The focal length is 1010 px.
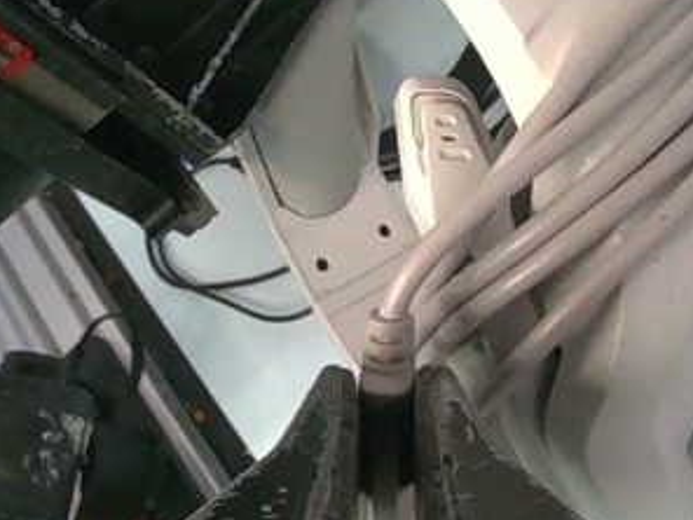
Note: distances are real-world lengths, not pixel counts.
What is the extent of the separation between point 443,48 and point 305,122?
346mm

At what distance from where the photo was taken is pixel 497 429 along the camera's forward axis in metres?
0.15

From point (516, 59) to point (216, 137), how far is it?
0.405ft

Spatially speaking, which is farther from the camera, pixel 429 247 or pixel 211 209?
pixel 211 209

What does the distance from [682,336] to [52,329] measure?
0.58 metres

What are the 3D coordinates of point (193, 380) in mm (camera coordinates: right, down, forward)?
(-90, 72, 605)

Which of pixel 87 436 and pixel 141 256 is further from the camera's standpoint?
pixel 141 256

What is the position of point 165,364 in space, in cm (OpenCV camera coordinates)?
(-11.0, 6.3, 61.9)

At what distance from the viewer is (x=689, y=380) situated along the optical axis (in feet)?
0.45

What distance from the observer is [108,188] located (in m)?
0.23

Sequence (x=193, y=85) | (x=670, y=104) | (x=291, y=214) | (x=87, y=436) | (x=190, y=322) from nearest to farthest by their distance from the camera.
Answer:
(x=670, y=104) → (x=193, y=85) → (x=291, y=214) → (x=87, y=436) → (x=190, y=322)

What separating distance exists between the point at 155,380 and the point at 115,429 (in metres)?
0.05

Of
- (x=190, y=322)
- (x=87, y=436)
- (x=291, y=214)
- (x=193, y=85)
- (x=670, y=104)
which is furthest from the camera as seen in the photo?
(x=190, y=322)

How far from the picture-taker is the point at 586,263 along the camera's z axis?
0.14 meters

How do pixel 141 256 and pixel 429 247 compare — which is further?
pixel 141 256

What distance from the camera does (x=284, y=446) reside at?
0.11 meters

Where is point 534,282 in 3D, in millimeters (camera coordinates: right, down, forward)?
(26, 3, 138)

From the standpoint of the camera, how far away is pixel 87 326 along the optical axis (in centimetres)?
63.5

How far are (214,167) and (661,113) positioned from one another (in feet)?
1.75

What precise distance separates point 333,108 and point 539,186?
0.14 metres

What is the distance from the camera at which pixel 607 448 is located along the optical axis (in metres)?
0.14

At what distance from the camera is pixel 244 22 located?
0.788 feet

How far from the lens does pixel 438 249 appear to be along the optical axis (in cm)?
14.0
